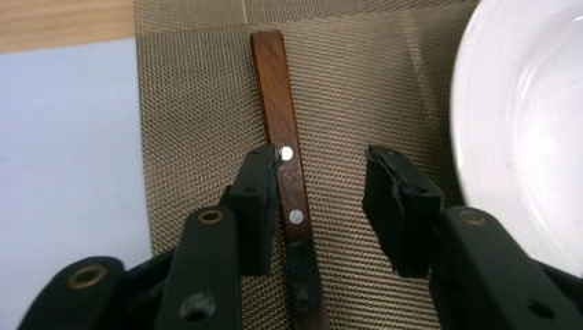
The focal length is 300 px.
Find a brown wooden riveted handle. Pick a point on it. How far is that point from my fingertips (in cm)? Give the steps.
Where the fingertips would meet: at (318, 170), depth: about 11.2 cm
Brown wooden riveted handle: at (268, 47), depth: about 14.1 cm
Forward = object depth - fingertip depth = 14.1 - 11.2 = 2.9 cm
Right of the fingertips: about -2.1 cm
Down from the fingertips: about -5.8 cm
Distance = sqrt(forward^2 + right^2 + down^2) = sqrt(2.9^2 + (-2.1)^2 + (-5.8)^2) = 6.8 cm
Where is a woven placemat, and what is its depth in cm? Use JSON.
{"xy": [371, 47], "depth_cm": 16.1}
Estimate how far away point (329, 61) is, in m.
0.157
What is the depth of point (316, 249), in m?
0.135
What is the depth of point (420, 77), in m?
0.159
